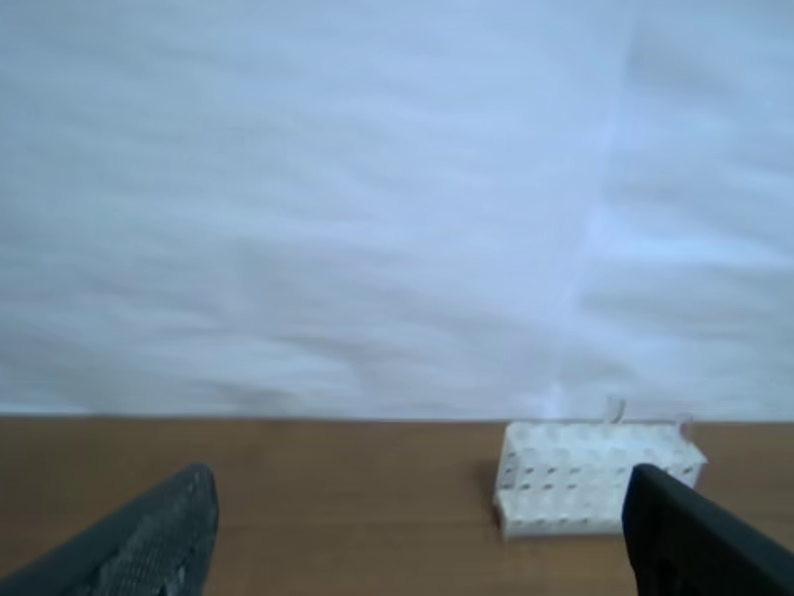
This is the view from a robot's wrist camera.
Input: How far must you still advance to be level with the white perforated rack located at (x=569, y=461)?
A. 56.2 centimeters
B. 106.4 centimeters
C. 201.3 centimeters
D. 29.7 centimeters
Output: D. 29.7 centimeters
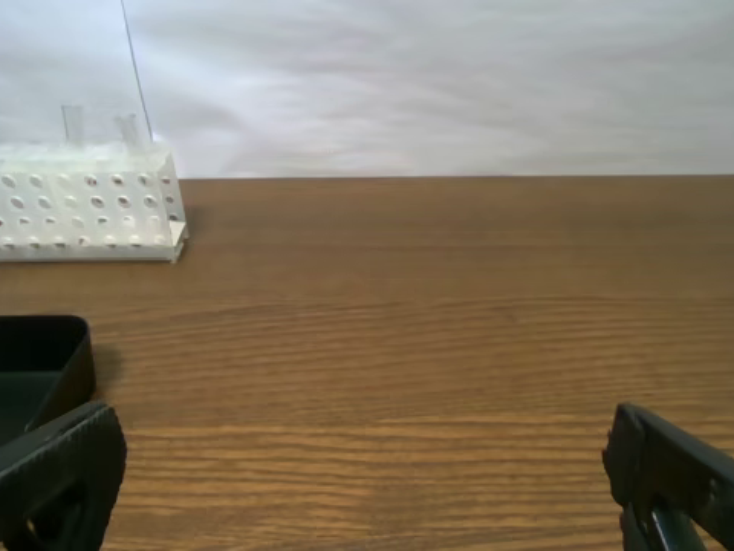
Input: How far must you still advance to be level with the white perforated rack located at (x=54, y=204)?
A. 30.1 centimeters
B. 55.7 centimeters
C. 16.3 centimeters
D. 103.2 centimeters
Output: A. 30.1 centimeters
